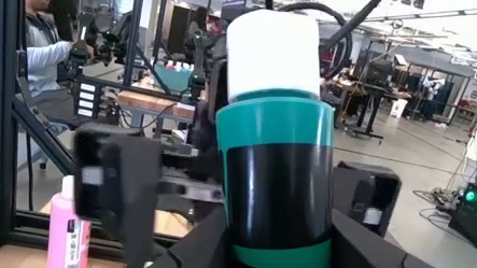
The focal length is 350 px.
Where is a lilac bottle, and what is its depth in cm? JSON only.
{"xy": [69, 229], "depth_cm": 44.3}
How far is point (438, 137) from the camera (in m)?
5.592
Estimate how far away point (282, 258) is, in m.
0.085
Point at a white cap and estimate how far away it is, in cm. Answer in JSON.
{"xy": [272, 38], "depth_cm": 8.8}
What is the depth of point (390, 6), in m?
5.052
